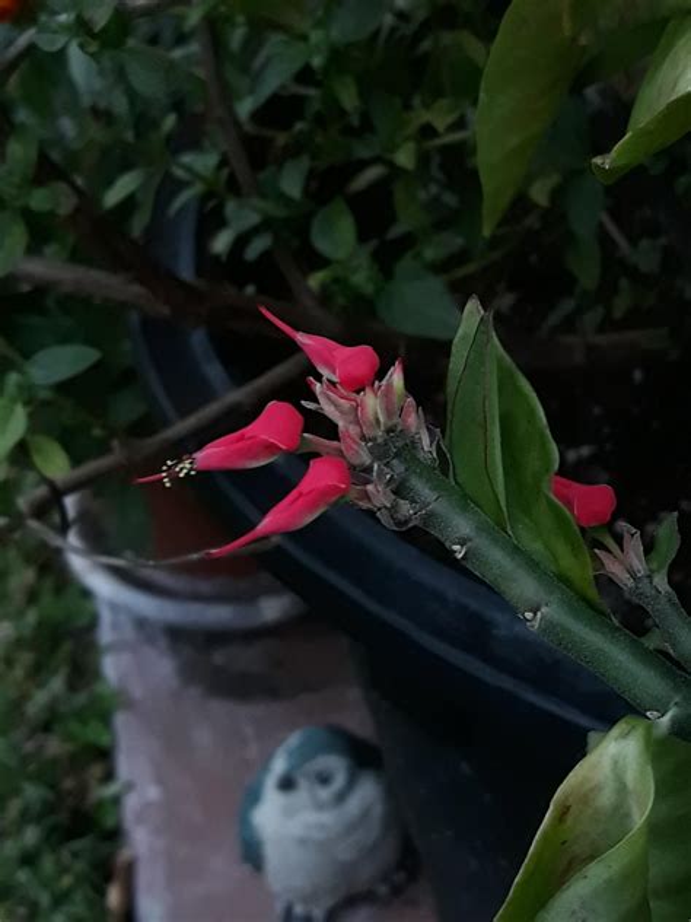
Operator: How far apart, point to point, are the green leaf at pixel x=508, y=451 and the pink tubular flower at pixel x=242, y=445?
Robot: 2.0 inches
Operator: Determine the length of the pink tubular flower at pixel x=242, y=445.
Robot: 1.1 inches
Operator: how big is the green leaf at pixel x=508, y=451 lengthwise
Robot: 2.0 inches
